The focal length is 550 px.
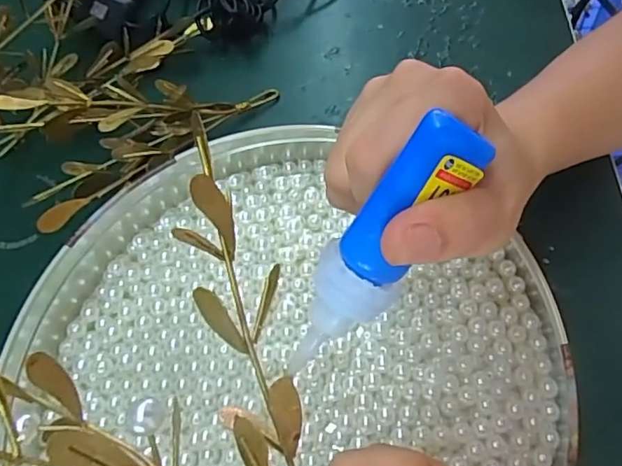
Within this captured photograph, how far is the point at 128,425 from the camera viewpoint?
314mm

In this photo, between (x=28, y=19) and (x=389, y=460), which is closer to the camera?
(x=389, y=460)

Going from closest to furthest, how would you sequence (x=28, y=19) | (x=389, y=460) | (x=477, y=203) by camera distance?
(x=477, y=203), (x=389, y=460), (x=28, y=19)

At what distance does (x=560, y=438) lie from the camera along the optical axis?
26.5 centimetres

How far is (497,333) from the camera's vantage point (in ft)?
0.94

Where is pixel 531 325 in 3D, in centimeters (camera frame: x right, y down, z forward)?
(11.8, 4.7, 28.4)

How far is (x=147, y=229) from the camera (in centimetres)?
35.5

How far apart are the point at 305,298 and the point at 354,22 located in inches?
8.44

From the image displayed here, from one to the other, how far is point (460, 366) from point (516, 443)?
4.2cm

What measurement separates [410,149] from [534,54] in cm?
25.9

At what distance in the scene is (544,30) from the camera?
0.37 metres

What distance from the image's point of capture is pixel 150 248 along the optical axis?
0.35 m

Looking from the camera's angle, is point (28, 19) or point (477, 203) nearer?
point (477, 203)

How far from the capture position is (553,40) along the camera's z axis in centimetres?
36.3

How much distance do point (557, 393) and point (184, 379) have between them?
0.634ft

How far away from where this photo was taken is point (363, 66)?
1.257 ft

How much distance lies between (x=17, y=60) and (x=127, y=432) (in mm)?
256

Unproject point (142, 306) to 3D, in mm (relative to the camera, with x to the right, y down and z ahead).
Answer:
(-92, 39, 335)

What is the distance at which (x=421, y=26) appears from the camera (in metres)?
0.39

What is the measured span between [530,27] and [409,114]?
264mm

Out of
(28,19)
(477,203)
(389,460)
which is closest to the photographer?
(477,203)

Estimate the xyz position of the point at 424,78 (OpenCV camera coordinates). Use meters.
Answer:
(0.041, -0.056, 0.186)
